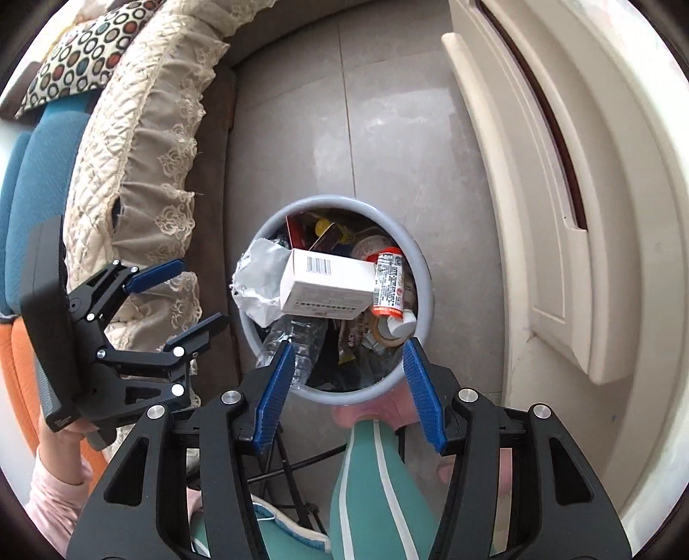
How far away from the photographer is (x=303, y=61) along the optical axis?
0.57 m

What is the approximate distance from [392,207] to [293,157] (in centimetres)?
28.1

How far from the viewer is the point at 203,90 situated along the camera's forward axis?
0.43m

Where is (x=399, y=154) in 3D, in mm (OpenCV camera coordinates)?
(104, -260, 491)

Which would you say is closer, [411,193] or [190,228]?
[190,228]

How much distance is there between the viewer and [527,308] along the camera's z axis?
1.068 feet

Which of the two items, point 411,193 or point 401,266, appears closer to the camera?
point 401,266

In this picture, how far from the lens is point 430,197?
474 mm

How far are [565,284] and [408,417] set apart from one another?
36.6 centimetres

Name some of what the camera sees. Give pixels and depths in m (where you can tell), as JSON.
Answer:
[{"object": "clear plastic bottle", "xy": [297, 340]}, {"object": "cream cabinet", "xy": [560, 216], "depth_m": 0.180}, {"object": "white box", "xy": [327, 284], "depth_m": 0.250}, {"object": "red-labelled bottle", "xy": [388, 280], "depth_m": 0.276}, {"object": "lace-trimmed cover", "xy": [142, 142]}, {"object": "grey-blue round bin", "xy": [424, 276], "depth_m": 0.244}]

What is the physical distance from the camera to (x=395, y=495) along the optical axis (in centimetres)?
18.1

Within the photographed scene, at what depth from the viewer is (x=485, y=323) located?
441 mm

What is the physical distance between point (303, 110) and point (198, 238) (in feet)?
1.35

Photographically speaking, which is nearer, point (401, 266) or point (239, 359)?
point (401, 266)

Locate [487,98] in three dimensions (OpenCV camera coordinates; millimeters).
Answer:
(228, -299, 312)

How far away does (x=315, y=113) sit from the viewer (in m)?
0.56

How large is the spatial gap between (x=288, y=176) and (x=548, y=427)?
0.65m

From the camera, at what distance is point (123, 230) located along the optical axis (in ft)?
0.99
